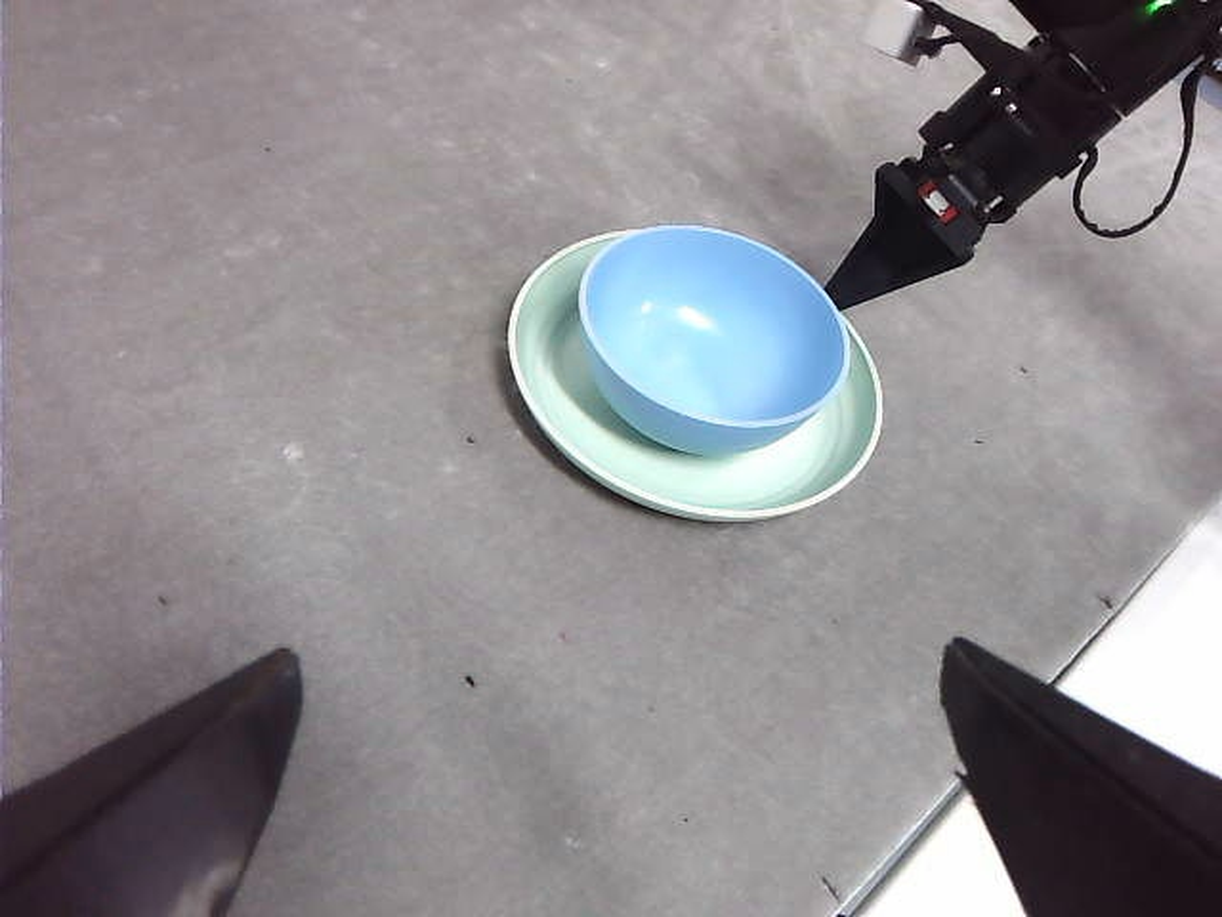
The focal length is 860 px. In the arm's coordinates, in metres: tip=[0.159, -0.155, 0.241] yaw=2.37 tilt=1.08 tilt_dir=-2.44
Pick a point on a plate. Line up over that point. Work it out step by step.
Plate: pixel (770, 482)
Where the gripper would land: below the image
Error right in the image ≈ 0.110 m
Error up in the image ≈ 0.216 m
Image right, in the arm's axes = (cos(yaw), sin(yaw)) = (cos(2.37), sin(2.37)) = (-0.717, 0.697)
Image up, in the arm's axes = (-sin(yaw), cos(yaw)) = (-0.697, -0.717)
Move = error right * image right + error up * image up = 0.110 * (-0.717, 0.697) + 0.216 * (-0.697, -0.717) = (-0.229, -0.078) m
New position = tip + move = (0.159, -0.155) + (-0.229, -0.078) = (-0.070, -0.233) m
Length of the move = sqrt((-0.229)^2 + (-0.078)^2) = 0.242 m
Lined up before the move (within 0.02 m)? 0.242 >= 0.02, so no
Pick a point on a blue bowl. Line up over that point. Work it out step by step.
Blue bowl: pixel (715, 339)
Where the gripper would land: below the image
Error right in the image ≈ 0.085 m
Error up in the image ≈ 0.306 m
Image right, in the arm's axes = (cos(yaw), sin(yaw)) = (cos(2.37), sin(2.37)) = (-0.717, 0.697)
Image up, in the arm's axes = (-sin(yaw), cos(yaw)) = (-0.697, -0.717)
Move = error right * image right + error up * image up = 0.085 * (-0.717, 0.697) + 0.306 * (-0.697, -0.717) = (-0.274, -0.160) m
New position = tip + move = (0.159, -0.155) + (-0.274, -0.160) = (-0.115, -0.315) m
Length of the move = sqrt((-0.274)^2 + (-0.160)^2) = 0.317 m
Lined up before the move (within 0.02 m)? 0.317 >= 0.02, so no
